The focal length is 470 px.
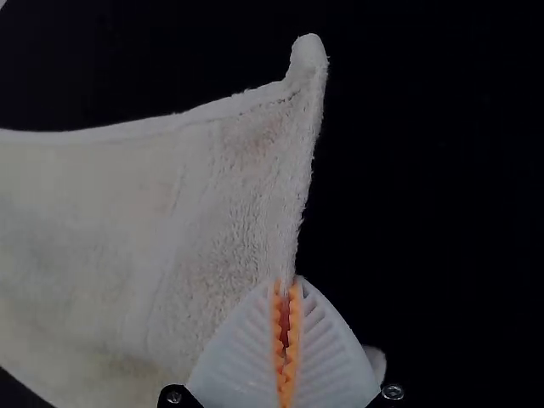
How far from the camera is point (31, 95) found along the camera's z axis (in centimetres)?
41.1

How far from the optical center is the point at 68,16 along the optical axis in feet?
1.480

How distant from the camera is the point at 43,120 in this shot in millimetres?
380

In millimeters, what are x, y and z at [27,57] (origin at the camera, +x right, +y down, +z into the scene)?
(-302, -188, 458)

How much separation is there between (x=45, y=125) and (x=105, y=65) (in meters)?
0.079

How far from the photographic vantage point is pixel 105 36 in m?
0.392

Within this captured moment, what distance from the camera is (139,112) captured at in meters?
0.326

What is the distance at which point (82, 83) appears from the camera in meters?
0.375

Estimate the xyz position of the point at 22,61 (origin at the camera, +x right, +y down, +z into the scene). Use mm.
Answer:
(-311, -184, 460)

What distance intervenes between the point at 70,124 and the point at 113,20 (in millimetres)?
121

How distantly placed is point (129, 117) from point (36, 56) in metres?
0.233

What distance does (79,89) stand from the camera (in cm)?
37.4

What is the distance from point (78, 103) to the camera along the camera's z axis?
36.5 centimetres

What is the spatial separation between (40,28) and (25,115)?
15.9cm

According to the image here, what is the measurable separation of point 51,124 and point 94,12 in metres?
0.146

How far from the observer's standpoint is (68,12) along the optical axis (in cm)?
45.7

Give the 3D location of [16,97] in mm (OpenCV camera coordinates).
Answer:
(-290, -128, 428)
